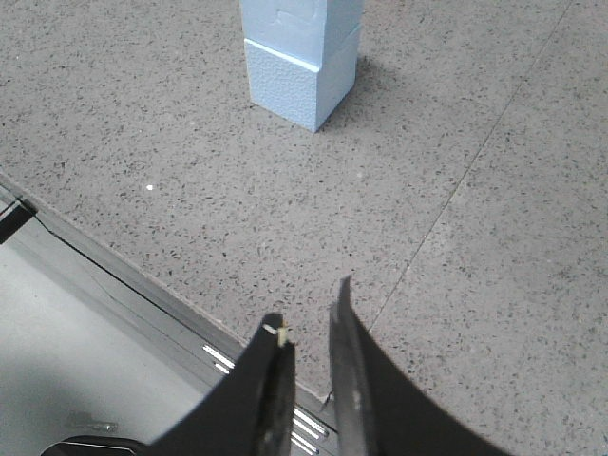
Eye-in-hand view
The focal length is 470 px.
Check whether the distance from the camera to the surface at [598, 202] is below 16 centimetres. No
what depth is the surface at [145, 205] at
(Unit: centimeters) 31.9
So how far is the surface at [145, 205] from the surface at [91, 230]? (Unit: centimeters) 3.7
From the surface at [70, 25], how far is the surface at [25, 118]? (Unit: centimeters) 10.8
